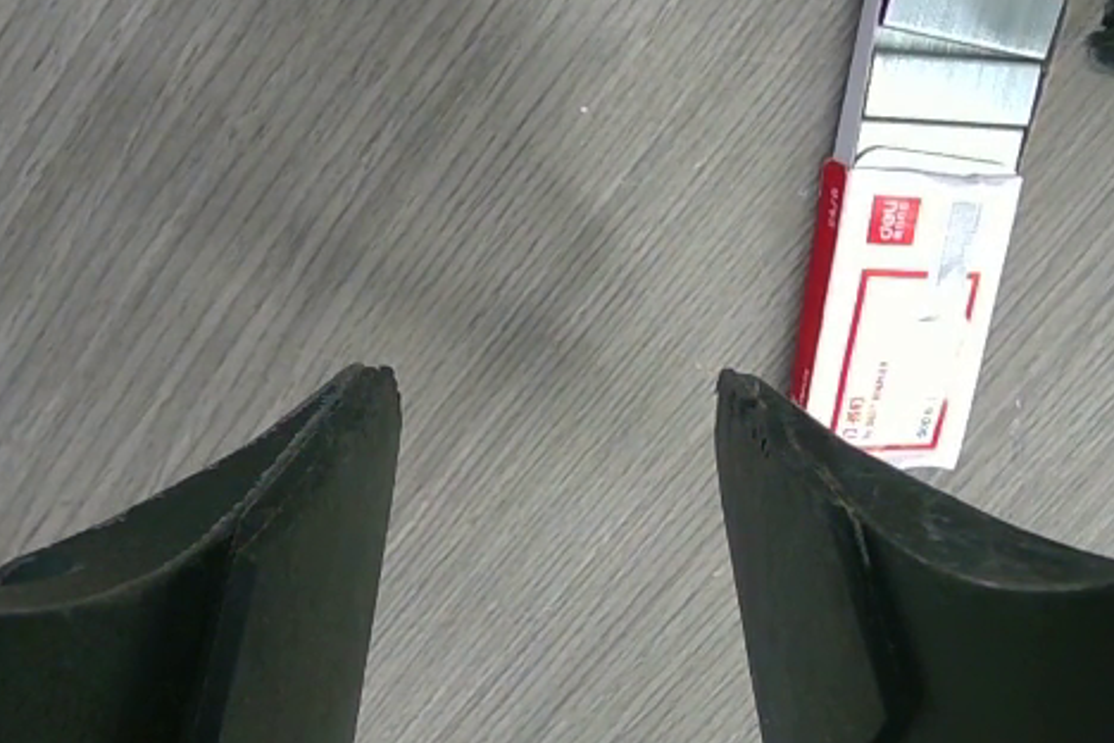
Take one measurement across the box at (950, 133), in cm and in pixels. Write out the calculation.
Real size ≈ 3.9 cm
Edge pixels: (843, 105), (1023, 153)
Apparent size = √((1023 - 843)² + (153 - 105)²) = 186 px
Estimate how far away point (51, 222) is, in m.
0.171
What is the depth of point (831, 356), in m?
0.193
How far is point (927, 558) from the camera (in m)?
0.072
